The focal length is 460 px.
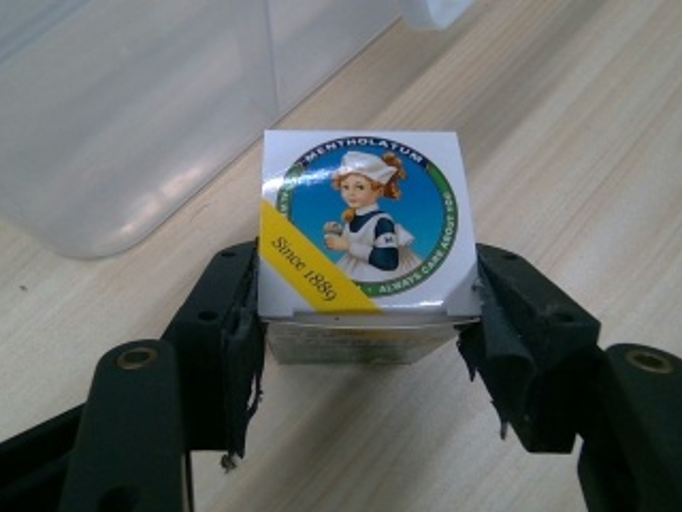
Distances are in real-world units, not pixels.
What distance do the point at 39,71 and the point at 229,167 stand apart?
0.262ft

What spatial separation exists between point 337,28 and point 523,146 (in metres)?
0.092

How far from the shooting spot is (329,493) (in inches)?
5.46

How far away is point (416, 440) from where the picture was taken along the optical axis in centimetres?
14.5

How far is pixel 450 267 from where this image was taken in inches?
3.31

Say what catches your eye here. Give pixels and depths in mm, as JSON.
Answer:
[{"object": "small white Mentholatum box", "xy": [363, 227], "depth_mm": 84}]

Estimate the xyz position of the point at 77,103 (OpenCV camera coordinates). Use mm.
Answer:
(-65, -38, 111)

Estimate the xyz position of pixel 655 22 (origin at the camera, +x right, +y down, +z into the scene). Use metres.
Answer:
(0.139, -0.104, 0.208)

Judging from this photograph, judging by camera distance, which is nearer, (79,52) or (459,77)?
(79,52)

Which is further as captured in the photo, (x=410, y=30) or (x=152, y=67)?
(x=410, y=30)

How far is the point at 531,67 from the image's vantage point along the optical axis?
197mm

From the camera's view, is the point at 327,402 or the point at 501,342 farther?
the point at 327,402

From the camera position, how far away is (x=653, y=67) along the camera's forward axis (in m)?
0.200

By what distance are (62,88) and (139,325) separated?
0.256 feet

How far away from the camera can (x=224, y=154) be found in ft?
0.571

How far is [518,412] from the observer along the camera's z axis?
7.7 cm

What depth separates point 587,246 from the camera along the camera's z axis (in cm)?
17.1

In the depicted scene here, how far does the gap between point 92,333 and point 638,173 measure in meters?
0.209
